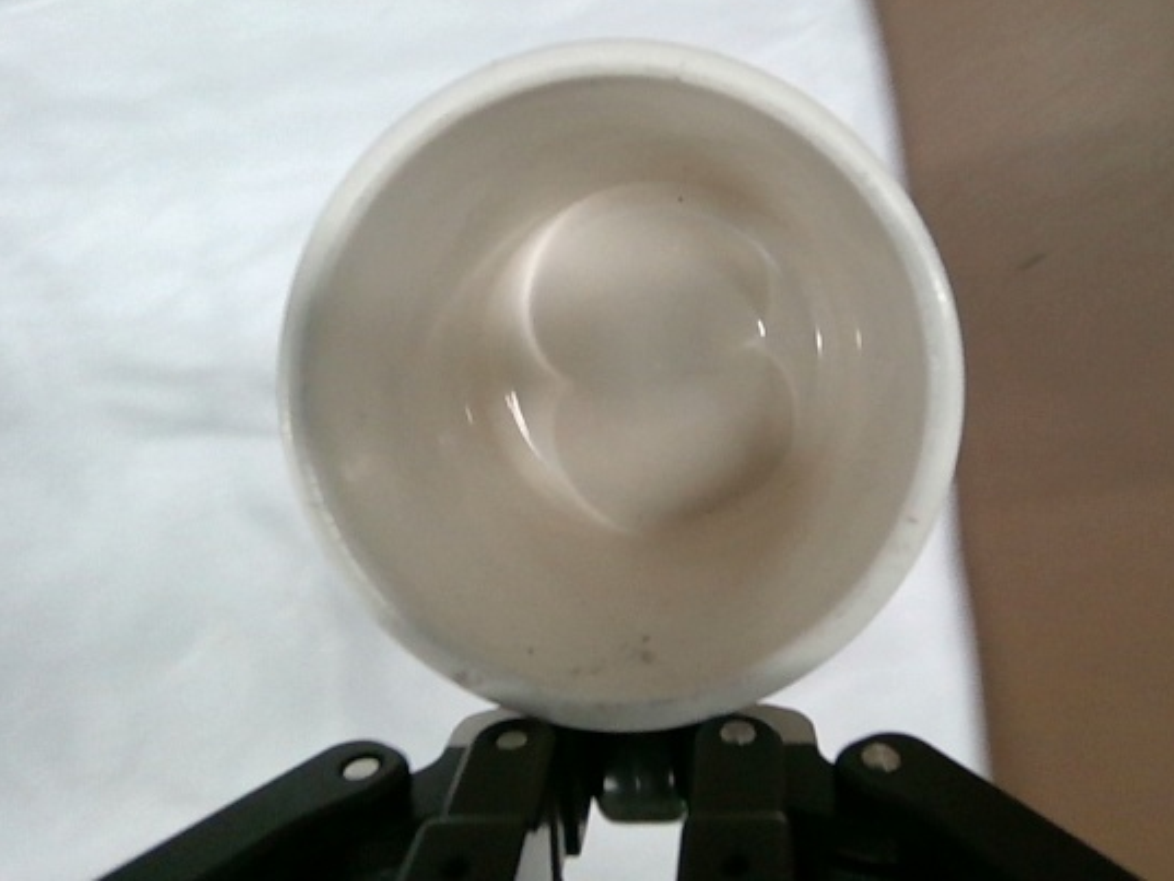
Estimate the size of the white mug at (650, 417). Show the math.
Physical size ≈ 9.5 cm
Edge pixels: (426, 104), (825, 660)
Size in the image = sqrt((825 - 426)^2 + (660 - 104)^2) = 684 px
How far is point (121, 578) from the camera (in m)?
0.34
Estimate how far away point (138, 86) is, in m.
0.31
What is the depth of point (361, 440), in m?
0.13
